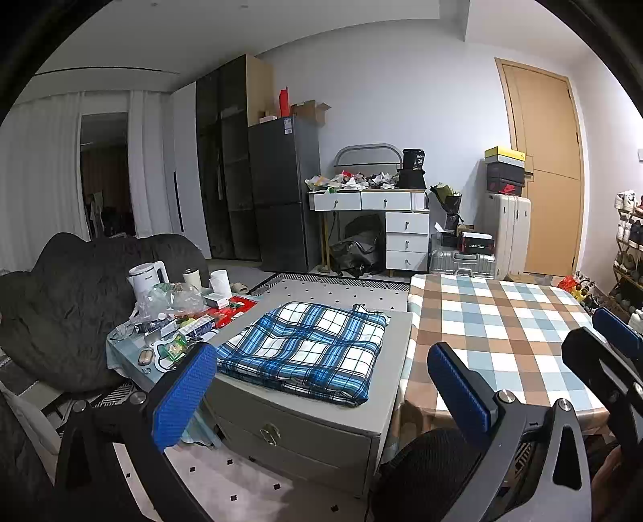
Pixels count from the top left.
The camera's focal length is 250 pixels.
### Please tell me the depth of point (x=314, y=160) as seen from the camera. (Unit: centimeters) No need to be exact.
~192 cm

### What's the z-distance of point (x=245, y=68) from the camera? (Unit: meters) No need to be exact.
~1.49 m

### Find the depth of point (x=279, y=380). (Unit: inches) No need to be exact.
~12 in

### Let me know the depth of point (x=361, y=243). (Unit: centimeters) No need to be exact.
~189 cm

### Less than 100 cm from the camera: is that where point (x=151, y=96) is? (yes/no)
No

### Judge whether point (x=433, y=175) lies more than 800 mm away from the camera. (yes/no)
Yes

